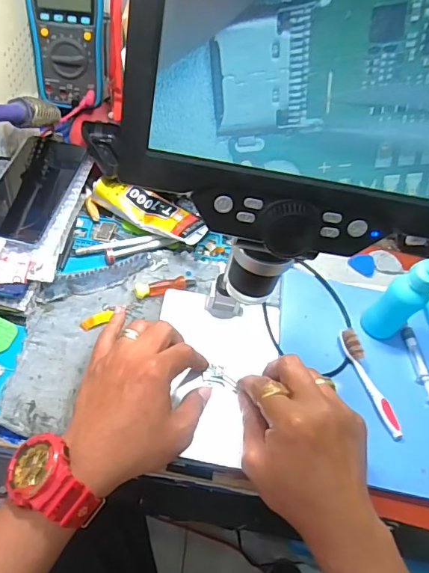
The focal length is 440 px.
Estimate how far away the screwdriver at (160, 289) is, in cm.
47.1
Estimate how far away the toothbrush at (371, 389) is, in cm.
41.6
